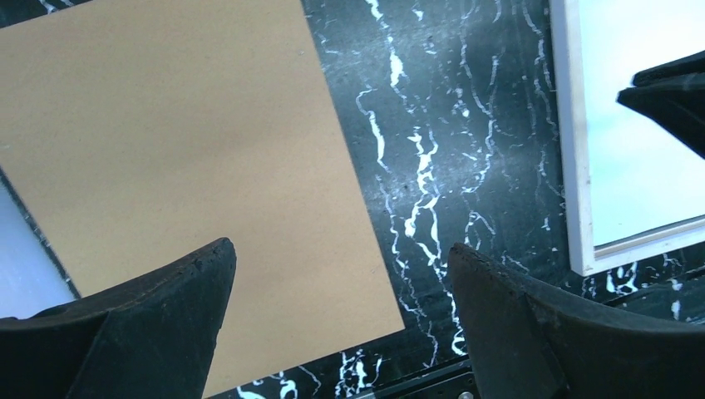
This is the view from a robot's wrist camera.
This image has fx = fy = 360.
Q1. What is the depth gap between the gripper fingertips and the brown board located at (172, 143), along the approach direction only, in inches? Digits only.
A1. 6.9

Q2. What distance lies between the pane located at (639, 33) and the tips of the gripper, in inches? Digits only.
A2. 16.3

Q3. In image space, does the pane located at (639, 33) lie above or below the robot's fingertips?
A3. above

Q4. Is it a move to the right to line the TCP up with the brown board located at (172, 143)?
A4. no

